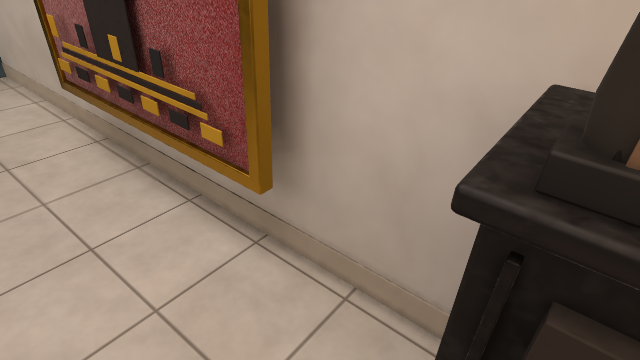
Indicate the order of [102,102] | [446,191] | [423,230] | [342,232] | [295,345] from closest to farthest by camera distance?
1. [446,191]
2. [423,230]
3. [295,345]
4. [342,232]
5. [102,102]

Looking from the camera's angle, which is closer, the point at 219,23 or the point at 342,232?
the point at 219,23

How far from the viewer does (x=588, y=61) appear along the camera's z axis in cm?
78.2

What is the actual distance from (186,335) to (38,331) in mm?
505

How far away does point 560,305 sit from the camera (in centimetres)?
42.8

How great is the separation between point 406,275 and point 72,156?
6.960 ft

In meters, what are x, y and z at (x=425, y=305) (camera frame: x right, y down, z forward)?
(0.367, 0.437, 1.328)

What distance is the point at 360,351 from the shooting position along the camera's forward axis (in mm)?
1297

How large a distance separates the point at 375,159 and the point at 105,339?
3.586 feet

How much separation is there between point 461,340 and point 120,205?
1845 millimetres

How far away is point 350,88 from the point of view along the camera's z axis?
1177 millimetres

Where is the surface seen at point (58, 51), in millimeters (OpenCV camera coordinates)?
(-1416, -696, 2066)

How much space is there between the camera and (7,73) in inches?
135.72

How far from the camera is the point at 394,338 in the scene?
134.6 cm

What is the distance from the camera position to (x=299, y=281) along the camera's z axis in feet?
5.09

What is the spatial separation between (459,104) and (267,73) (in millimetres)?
572

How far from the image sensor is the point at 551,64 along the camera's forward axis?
0.82 m

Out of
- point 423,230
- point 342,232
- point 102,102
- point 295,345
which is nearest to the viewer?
point 423,230

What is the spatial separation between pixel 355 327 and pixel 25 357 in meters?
1.09

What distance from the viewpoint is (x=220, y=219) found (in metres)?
1.87

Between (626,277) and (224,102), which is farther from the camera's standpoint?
(224,102)

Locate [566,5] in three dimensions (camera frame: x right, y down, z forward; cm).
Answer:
(49.6, -35.1, 76.8)

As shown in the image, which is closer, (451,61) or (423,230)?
(451,61)
